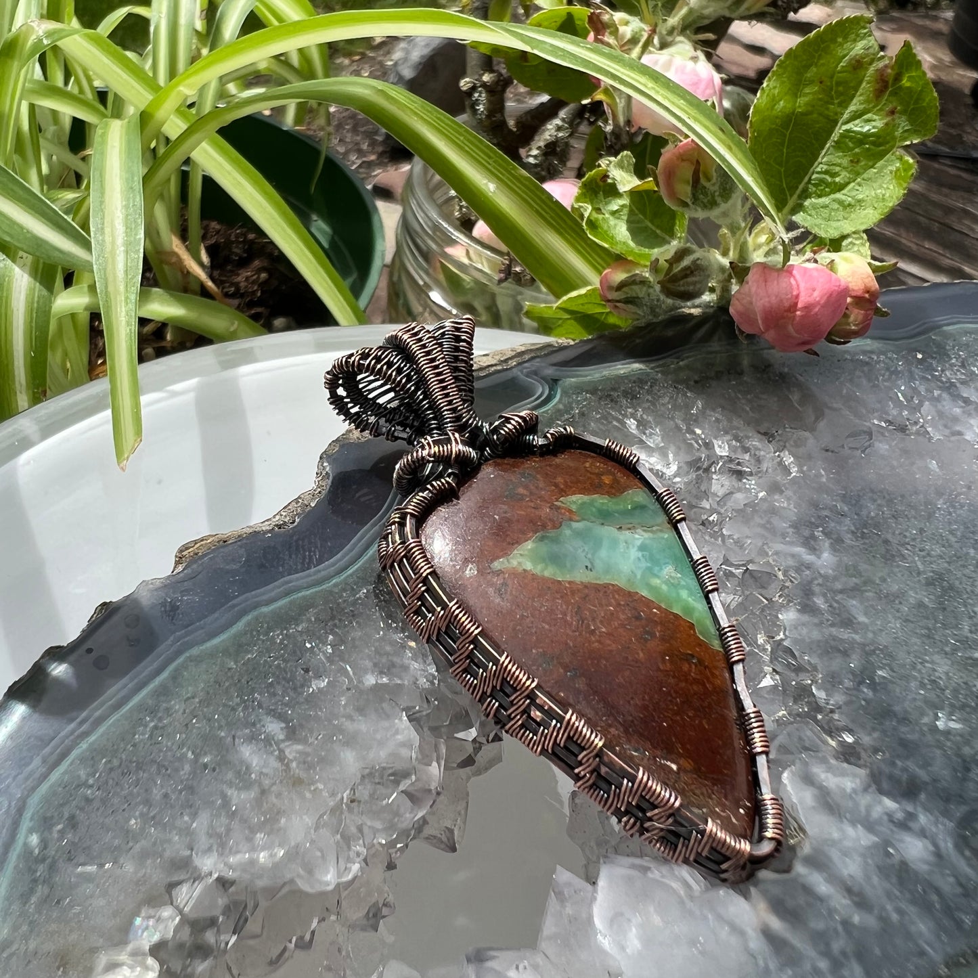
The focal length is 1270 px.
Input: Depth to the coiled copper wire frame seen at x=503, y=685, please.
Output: Looking through the camera, the coiled copper wire frame seen at x=503, y=685 is about 104 mm away.
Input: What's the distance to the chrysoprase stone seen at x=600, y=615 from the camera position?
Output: The z-distance from the camera to the chrysoprase stone seen at x=600, y=615 is 109 mm.
